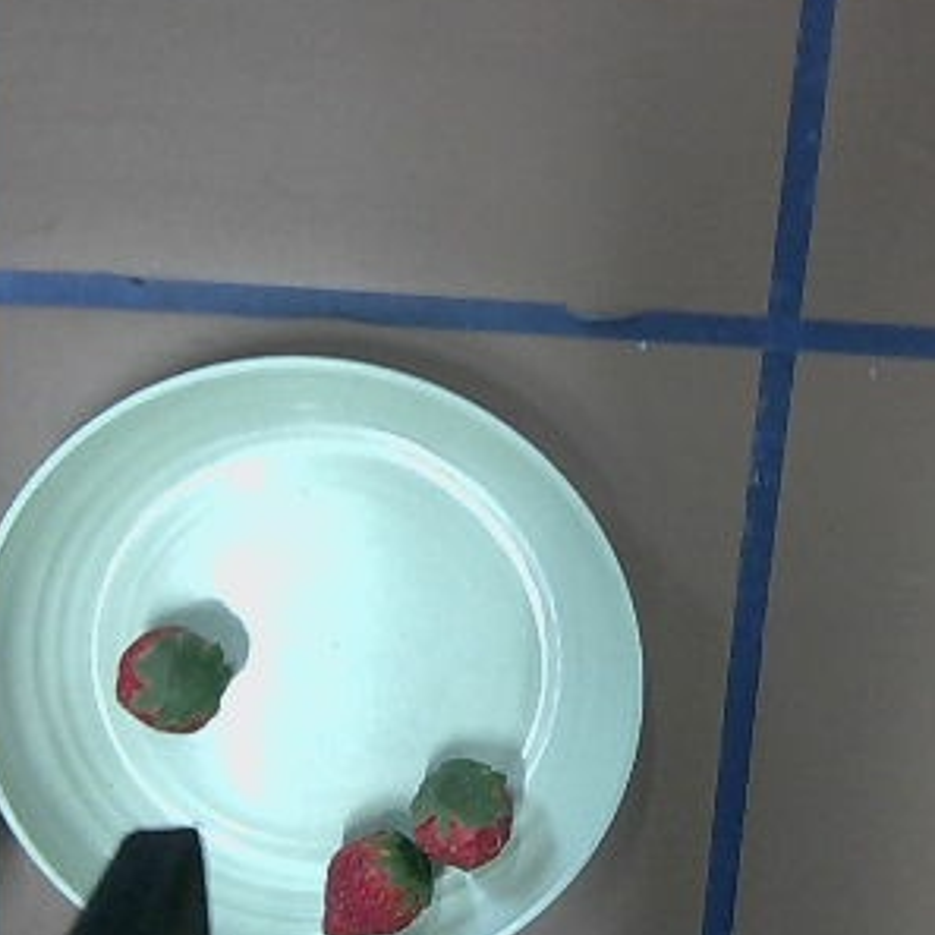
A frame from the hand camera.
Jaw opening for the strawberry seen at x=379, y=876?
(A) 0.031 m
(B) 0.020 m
A

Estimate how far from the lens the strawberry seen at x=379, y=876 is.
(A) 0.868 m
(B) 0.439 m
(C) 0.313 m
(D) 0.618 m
B

